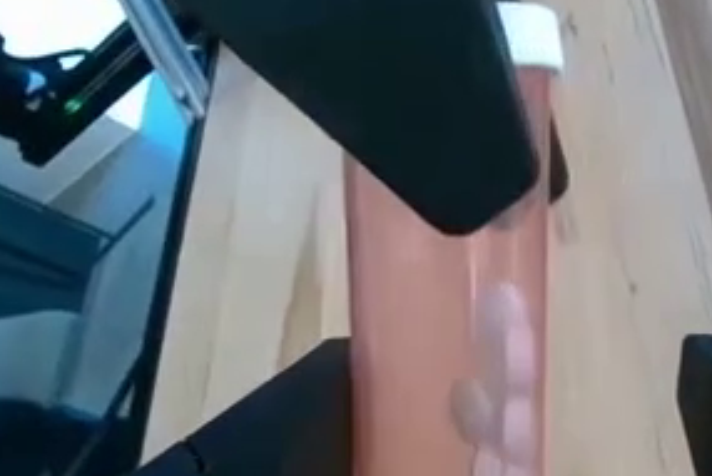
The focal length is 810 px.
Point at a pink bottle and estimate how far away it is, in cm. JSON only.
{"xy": [449, 290], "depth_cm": 9.1}
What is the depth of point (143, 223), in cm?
257.7
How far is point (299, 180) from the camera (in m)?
0.43
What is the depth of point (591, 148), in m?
0.30
